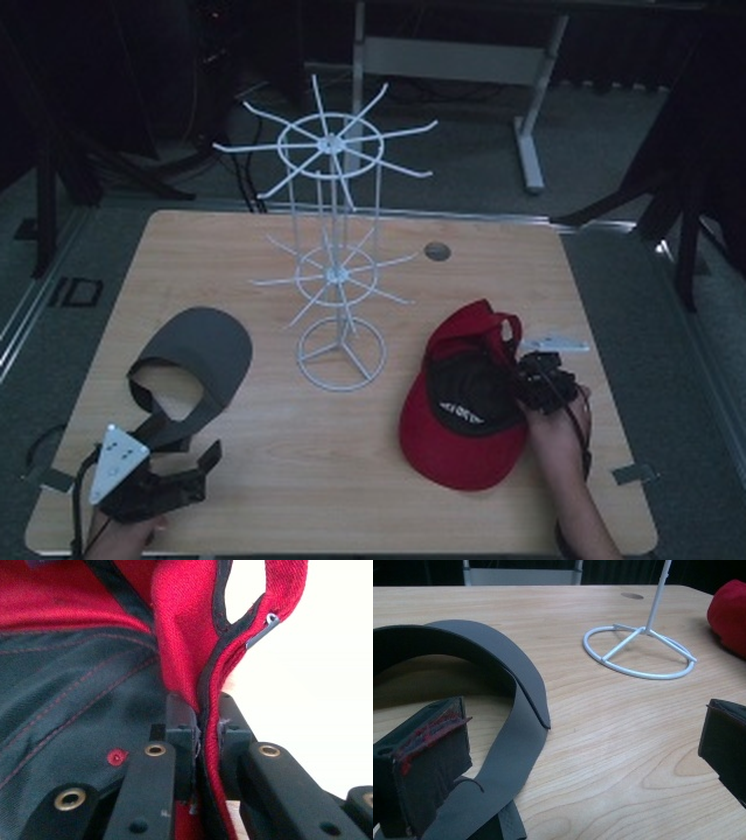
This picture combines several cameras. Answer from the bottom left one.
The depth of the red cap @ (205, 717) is 8.7 cm.
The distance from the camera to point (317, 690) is 14.5 cm.
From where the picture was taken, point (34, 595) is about 14.2 cm away.
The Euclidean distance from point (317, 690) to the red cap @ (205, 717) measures 8.9 cm.
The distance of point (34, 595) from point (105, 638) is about 4.8 cm.
